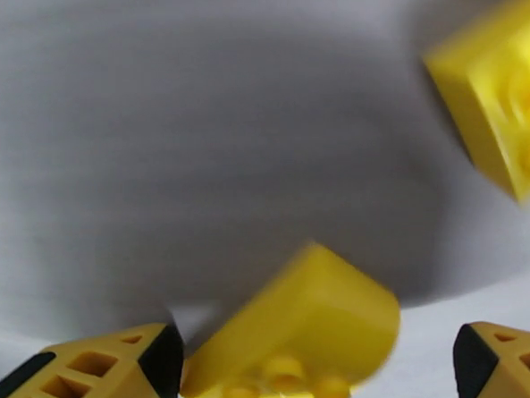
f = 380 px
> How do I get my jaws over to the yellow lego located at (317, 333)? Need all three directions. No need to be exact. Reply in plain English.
Reaching the yellow lego located at (317, 333) means the fingers travel 0 cm to the right, 2 cm up and 1 cm back.
